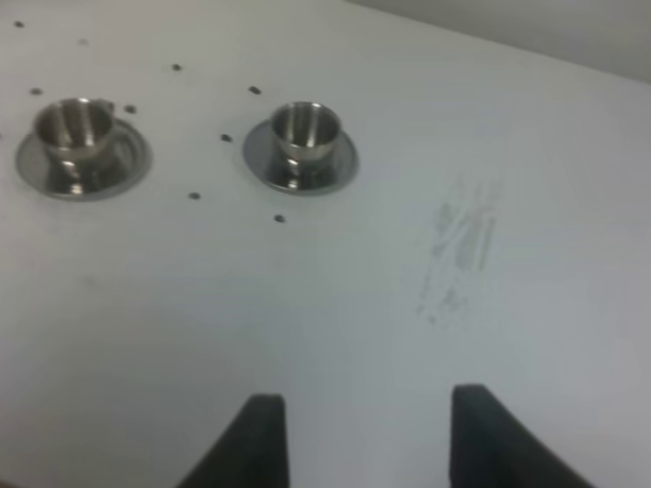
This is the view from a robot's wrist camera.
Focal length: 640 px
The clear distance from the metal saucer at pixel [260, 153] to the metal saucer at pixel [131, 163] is 7.3 cm.
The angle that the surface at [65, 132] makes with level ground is 38 degrees.
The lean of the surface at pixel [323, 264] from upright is 90 degrees.
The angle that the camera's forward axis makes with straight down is 42 degrees.
